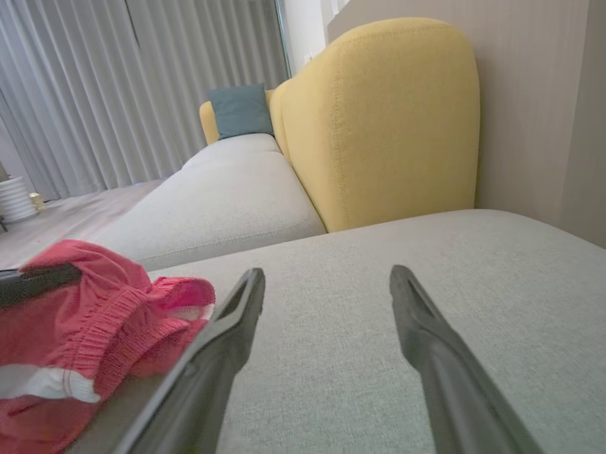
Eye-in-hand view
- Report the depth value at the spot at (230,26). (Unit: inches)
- Approximately 133.5 in.
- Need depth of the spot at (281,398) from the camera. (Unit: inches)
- The spot at (281,398) sits about 8.5 in away.
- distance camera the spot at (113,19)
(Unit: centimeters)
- Roughly 322.4 cm from the viewpoint.
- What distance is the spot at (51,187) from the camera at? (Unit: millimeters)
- I'd say 3604 mm.
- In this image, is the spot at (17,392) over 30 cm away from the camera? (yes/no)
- No
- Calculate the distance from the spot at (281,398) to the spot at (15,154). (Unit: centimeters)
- Straight line: 435.8 cm.
